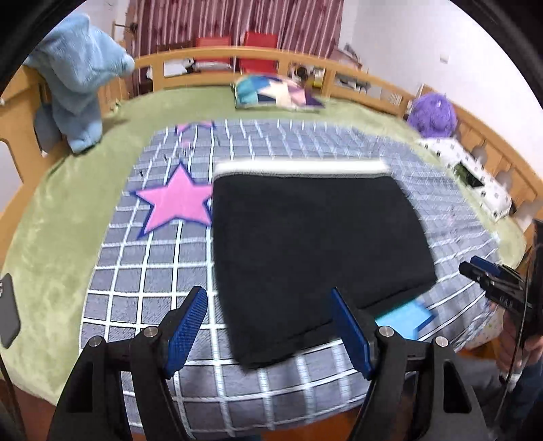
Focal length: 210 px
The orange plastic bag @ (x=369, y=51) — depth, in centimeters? This photo doesn't show any orange plastic bag.
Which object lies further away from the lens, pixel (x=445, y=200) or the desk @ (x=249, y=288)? This image doesn't seem to have a desk in it.
